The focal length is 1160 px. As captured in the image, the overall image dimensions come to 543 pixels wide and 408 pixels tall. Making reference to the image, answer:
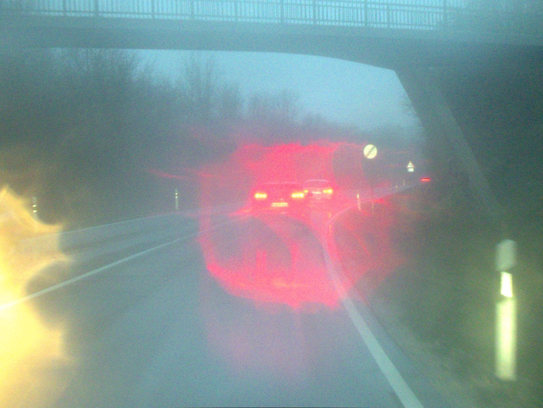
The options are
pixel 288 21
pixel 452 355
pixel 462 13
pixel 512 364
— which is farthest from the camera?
pixel 462 13

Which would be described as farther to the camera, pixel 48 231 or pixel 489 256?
pixel 48 231

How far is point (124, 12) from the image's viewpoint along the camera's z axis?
2846 cm

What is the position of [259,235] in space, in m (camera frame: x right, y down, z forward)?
(-0.35, 0.90, 34.09)

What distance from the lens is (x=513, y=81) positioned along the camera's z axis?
137 ft

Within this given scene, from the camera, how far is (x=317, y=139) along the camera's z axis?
47628 millimetres

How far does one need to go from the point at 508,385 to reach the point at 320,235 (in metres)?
25.2

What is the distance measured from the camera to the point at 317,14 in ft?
99.9

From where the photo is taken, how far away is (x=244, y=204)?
34.3 m

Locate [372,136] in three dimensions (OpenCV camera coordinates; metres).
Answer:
(4.13, -2.73, 47.43)

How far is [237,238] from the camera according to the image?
111 ft

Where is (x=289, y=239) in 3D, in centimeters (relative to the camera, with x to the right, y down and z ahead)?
(54, 102, 3403)

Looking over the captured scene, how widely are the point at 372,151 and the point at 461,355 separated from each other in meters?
37.1

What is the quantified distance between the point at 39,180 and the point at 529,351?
2675 centimetres

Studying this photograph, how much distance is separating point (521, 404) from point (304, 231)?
25768 millimetres

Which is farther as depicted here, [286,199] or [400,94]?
[400,94]

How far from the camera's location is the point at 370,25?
31.0 m

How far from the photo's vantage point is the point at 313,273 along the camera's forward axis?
112ft

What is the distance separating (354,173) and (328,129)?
2.07 metres

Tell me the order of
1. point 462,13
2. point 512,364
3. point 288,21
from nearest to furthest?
point 512,364, point 288,21, point 462,13

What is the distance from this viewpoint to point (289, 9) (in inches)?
1193

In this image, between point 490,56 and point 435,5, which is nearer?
point 435,5

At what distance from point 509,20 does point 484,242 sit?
25.2 meters
